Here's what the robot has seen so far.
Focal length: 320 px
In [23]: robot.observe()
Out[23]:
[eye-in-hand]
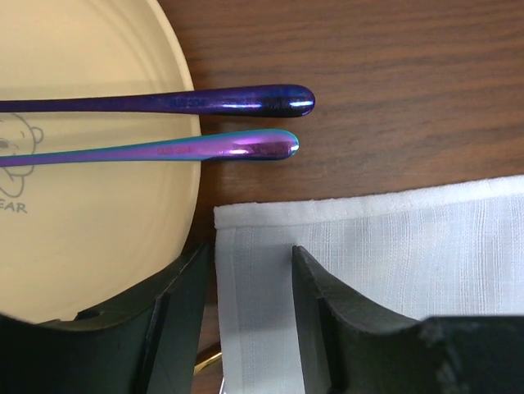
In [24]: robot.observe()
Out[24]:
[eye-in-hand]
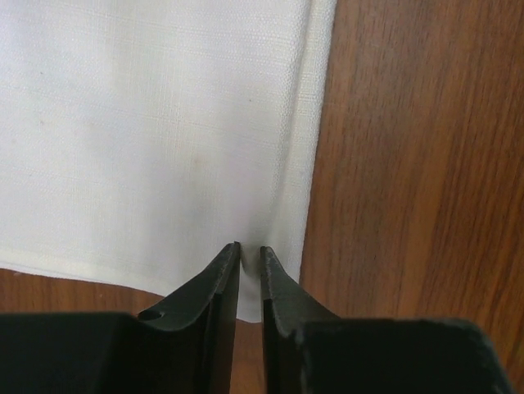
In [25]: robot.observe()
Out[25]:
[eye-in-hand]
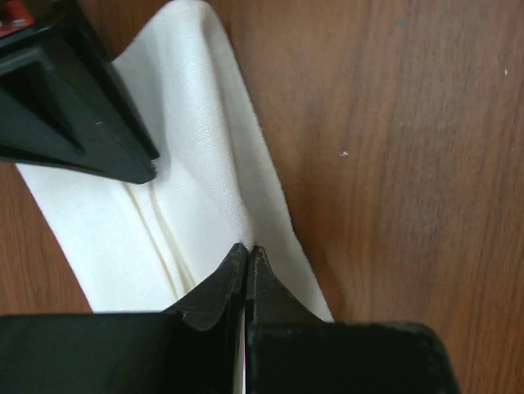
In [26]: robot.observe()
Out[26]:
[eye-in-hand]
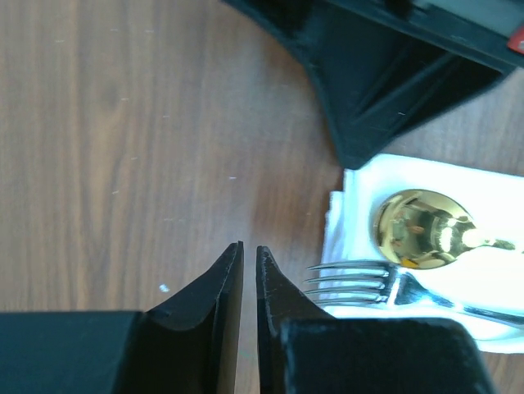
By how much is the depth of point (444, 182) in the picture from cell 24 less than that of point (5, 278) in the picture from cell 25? 9.7 cm
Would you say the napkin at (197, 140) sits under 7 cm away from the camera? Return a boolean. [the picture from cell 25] false
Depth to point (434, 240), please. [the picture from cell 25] about 16.4 cm
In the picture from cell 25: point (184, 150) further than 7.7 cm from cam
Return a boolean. true
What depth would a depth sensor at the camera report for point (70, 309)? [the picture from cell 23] about 14.6 cm
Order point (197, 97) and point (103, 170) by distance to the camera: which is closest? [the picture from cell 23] point (197, 97)
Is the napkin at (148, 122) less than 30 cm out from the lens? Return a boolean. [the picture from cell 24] true
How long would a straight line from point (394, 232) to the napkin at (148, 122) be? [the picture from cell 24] about 13.2 cm
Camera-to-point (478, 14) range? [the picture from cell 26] about 7.3 cm
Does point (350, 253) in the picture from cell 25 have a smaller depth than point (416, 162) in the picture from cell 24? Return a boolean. false
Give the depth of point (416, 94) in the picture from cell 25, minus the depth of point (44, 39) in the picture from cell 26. -3.3 cm
